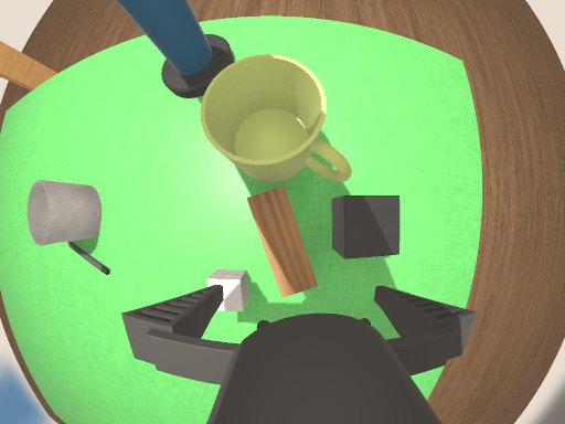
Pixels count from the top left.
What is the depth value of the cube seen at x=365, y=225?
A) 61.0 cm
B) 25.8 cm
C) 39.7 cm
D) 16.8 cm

D

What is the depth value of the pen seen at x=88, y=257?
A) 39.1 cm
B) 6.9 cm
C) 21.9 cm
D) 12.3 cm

C

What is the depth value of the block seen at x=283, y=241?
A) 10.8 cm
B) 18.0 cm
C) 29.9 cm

B

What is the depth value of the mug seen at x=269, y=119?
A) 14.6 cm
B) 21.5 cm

B

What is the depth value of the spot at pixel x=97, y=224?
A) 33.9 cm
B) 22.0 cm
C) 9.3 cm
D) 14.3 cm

B

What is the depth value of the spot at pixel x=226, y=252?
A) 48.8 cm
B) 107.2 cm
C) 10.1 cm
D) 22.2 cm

D

